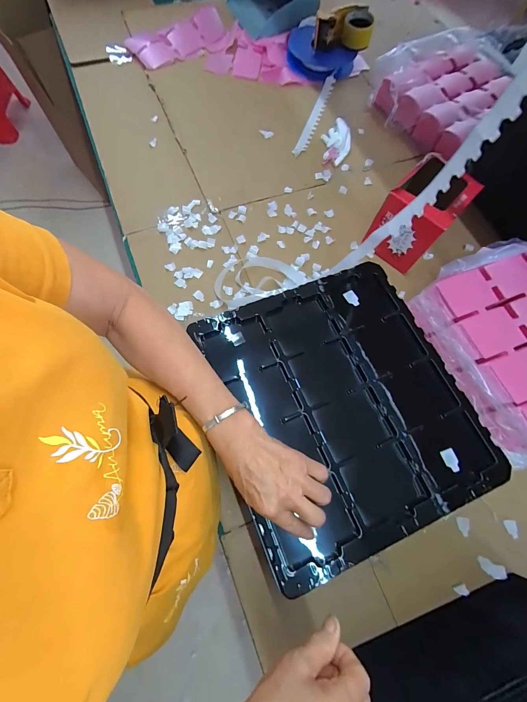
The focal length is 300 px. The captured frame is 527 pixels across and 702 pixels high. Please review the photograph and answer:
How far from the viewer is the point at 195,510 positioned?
0.307 metres

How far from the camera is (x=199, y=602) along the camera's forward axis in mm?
1048

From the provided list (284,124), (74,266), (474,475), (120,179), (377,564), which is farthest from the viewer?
(120,179)

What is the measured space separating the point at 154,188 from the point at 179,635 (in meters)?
1.549

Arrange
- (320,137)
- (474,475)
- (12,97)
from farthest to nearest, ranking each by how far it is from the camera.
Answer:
(12,97)
(320,137)
(474,475)

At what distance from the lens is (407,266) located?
65.9cm

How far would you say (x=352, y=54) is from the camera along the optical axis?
35.08 inches

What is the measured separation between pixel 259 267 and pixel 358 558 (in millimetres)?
534

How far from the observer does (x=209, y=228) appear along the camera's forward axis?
2.229 ft

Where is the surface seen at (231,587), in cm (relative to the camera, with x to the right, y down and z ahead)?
(-11.5, 84.0, 106.3)

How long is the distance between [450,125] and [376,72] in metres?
0.322

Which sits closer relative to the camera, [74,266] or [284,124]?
[74,266]

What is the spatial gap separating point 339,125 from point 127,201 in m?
0.836

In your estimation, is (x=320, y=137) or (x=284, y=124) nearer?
(x=320, y=137)

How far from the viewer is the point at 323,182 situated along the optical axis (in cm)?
75.7

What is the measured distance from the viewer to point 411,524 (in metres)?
0.376

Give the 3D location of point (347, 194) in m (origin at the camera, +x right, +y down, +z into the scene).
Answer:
(0.208, -0.386, 0.737)

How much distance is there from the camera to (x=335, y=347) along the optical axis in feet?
1.500

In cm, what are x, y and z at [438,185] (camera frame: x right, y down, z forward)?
(20.7, -19.6, 35.4)

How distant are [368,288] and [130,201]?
1.103m

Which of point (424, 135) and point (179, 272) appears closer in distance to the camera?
point (179, 272)

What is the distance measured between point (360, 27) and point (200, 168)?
62.0 cm

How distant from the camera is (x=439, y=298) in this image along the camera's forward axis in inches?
21.93
